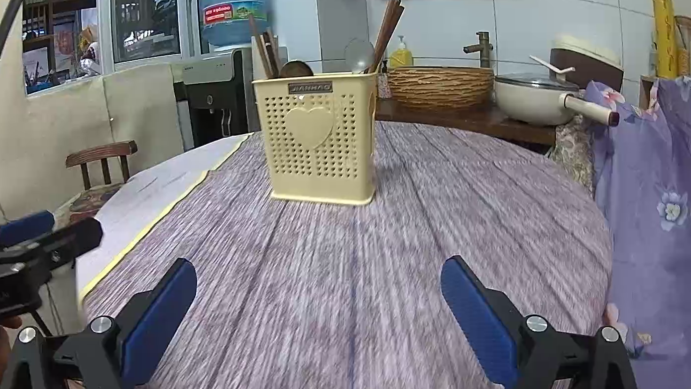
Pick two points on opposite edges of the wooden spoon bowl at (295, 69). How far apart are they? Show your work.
True size ≈ 4.0 cm
Opposite edges: (280, 70), (310, 67)
Apparent size = √((310 - 280)² + (70 - 67)²) = 30 px
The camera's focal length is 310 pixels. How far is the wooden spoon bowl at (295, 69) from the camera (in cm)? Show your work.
Depth = focal length · true size / apparent size = 310 · 4.0 / 30 = 41.3 cm
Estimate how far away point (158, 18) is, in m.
1.052
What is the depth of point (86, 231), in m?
0.132
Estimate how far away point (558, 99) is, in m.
0.603
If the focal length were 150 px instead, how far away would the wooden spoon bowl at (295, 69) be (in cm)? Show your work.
Depth = focal length · true size / apparent size = 150 · 4.0 / 30 = 20.0 cm
